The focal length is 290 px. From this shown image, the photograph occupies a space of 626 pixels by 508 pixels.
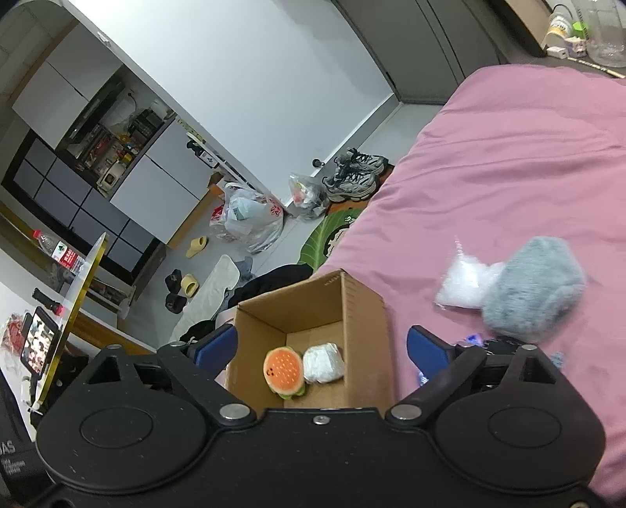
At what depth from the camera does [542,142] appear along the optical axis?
28.4 centimetres

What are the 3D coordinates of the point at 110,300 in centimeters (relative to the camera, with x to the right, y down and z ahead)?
(-198.0, 38.8, 219.1)

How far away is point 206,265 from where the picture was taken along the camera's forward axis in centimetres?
167.6

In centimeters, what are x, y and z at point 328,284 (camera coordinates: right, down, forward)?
(0.6, 2.6, 29.0)

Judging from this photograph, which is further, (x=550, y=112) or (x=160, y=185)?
(x=160, y=185)

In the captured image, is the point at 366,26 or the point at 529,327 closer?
the point at 529,327

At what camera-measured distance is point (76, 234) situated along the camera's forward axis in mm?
2012

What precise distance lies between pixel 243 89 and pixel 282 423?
1269 millimetres

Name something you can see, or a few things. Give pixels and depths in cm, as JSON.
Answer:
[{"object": "burger plush", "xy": [284, 371], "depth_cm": 31.6}, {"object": "bed", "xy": [509, 176], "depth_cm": 30.2}]

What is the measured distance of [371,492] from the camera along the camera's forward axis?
3.5cm

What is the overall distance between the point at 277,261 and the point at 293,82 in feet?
2.67

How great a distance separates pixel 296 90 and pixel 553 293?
4.235 feet

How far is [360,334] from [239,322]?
156 mm

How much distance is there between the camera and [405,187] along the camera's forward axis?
15.73 inches

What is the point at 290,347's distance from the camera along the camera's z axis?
0.38 m

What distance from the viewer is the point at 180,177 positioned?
2.03 meters

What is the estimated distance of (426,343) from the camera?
10.9 centimetres

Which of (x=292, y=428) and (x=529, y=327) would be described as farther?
(x=529, y=327)
